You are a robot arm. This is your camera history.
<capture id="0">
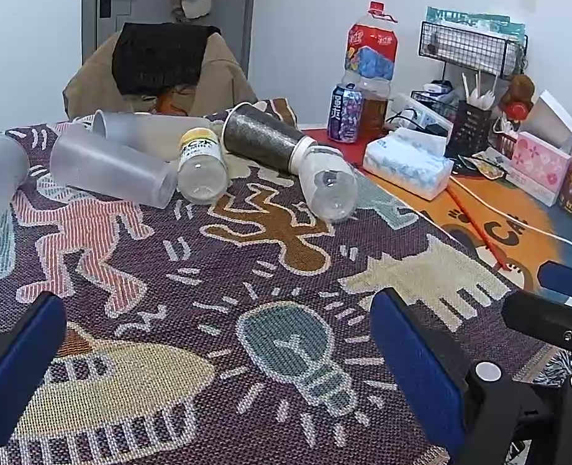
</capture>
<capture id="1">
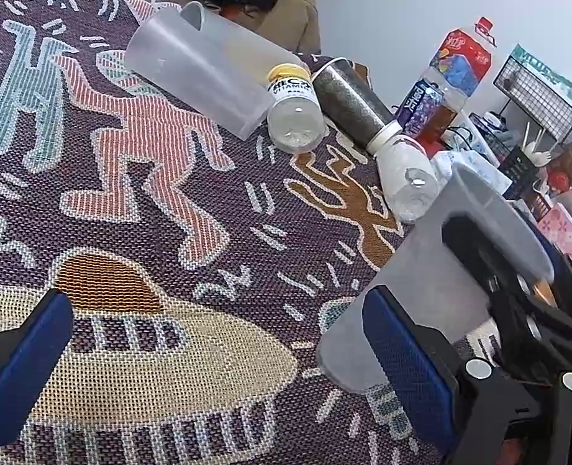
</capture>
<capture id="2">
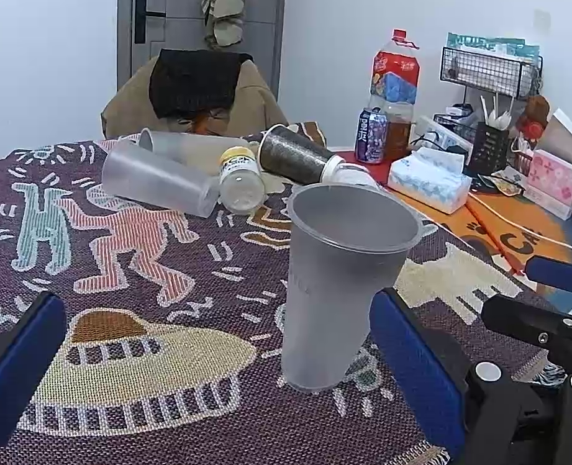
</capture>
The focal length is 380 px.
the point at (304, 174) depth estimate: 63.4cm.
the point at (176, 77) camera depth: 110.6cm.
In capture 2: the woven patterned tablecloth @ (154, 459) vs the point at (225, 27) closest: The woven patterned tablecloth @ (154, 459).
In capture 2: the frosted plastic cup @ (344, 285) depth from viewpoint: 22.2cm.
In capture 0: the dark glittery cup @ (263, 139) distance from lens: 57.1cm.
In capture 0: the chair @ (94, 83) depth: 99.9cm.
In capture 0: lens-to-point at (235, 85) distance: 101.7cm.
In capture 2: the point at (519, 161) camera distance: 82.2cm.
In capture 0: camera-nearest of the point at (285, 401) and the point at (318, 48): The point at (285, 401).
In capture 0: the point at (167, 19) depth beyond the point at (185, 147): 109.7cm.
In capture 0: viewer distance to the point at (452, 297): 39.4cm.
